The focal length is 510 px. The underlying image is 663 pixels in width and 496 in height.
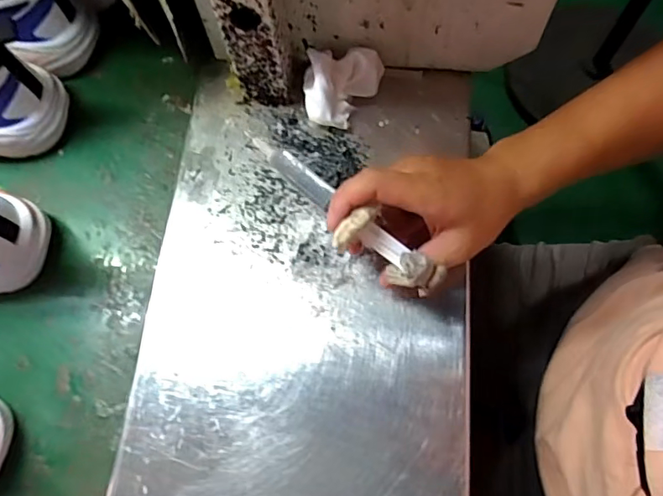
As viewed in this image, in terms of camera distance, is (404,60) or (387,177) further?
(404,60)

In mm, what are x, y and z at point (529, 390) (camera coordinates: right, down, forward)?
(202, 145, 523)

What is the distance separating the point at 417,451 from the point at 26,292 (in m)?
0.33

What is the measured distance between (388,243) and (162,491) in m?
0.22

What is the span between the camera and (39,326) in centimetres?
41.4

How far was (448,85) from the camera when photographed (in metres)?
0.43

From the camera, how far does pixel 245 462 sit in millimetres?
344

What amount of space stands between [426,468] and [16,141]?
415 millimetres

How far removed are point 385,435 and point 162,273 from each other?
204 millimetres

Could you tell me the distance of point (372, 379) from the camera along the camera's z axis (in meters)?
0.36

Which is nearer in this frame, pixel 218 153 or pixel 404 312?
pixel 404 312

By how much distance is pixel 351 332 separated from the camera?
1.219 ft

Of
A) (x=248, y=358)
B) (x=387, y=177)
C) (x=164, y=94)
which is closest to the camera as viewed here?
(x=387, y=177)

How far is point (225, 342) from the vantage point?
37.6cm

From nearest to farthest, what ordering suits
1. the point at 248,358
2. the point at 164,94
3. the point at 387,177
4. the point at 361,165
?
1. the point at 387,177
2. the point at 248,358
3. the point at 361,165
4. the point at 164,94

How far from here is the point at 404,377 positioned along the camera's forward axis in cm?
35.9

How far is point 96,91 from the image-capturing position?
481mm

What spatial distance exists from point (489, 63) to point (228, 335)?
0.30 meters

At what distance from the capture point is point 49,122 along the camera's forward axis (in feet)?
1.45

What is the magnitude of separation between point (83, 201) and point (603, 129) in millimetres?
415

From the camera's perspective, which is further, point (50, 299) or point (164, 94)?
point (164, 94)

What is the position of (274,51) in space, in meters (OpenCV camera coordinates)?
(-0.042, -0.145, 0.379)

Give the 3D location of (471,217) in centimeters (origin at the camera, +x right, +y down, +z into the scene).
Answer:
(9.1, -2.0, 33.6)
